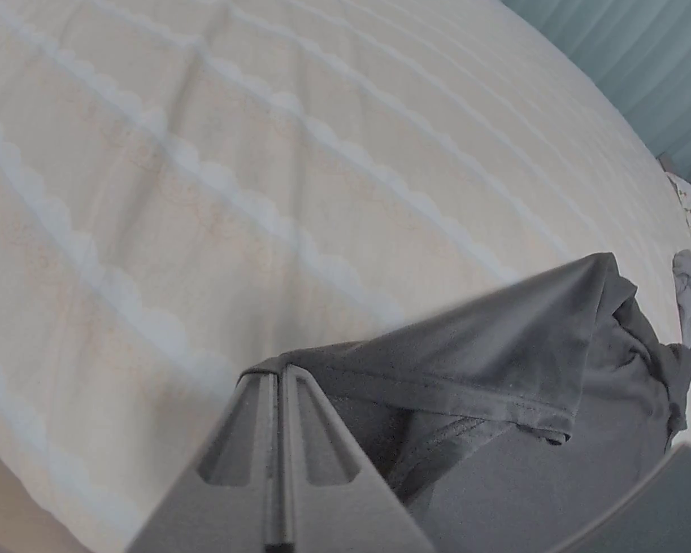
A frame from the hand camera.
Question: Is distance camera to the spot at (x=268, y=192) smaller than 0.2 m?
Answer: Yes.

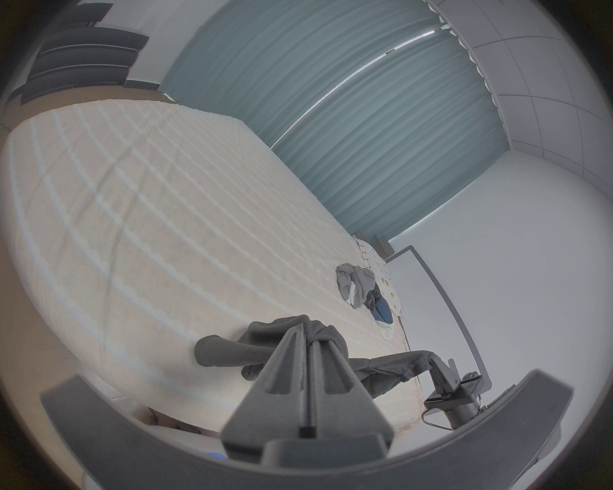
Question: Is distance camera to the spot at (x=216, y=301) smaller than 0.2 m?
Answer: No.

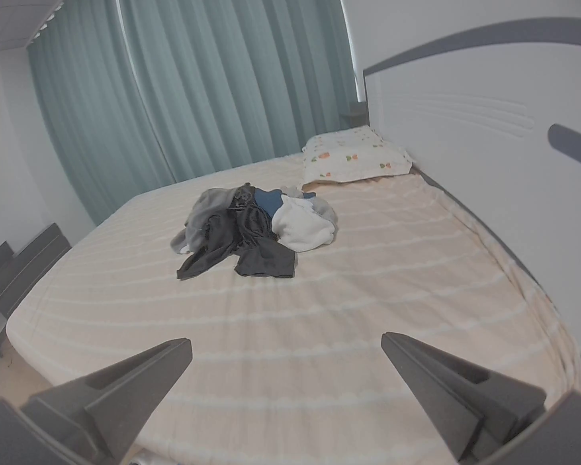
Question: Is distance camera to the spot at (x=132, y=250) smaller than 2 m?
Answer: Yes.

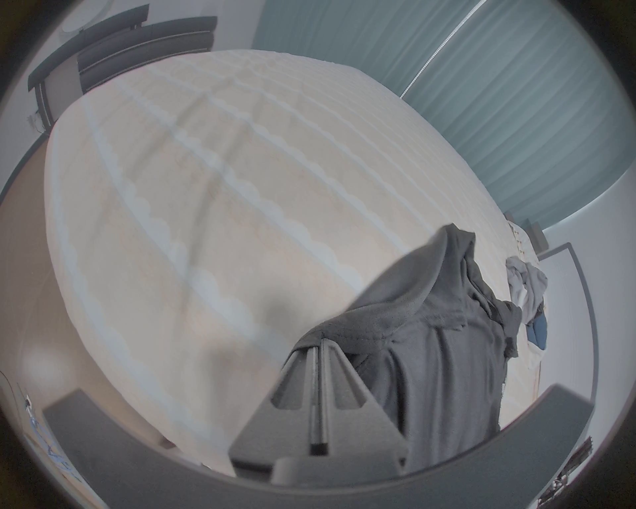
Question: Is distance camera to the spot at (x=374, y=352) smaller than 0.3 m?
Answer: Yes.

